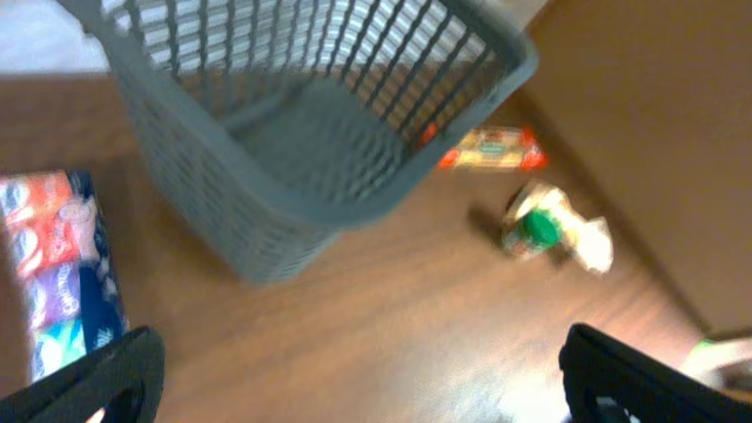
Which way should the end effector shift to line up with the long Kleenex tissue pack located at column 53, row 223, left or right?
Left.
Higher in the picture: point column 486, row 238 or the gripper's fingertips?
Point column 486, row 238.
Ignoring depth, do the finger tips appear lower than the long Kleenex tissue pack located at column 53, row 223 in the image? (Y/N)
Y.
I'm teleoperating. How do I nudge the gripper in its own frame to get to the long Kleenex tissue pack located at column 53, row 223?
0.311 meters to the left, 0.097 meters down, 0.250 meters forward.
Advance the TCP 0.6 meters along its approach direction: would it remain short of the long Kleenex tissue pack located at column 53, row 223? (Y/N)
N.
